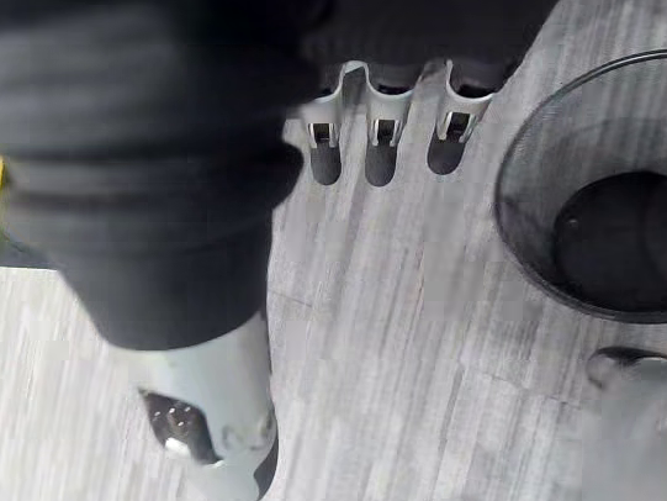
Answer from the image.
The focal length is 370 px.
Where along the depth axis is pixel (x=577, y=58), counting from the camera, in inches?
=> About 22.8 in.
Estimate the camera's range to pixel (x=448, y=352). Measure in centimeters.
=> Estimated at 59.7 cm.
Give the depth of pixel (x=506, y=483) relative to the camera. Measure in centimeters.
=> Looks like 52.6 cm.
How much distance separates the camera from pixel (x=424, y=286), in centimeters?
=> Close to 63.7 cm.
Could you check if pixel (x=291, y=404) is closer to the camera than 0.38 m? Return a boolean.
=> False
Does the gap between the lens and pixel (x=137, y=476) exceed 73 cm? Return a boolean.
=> True
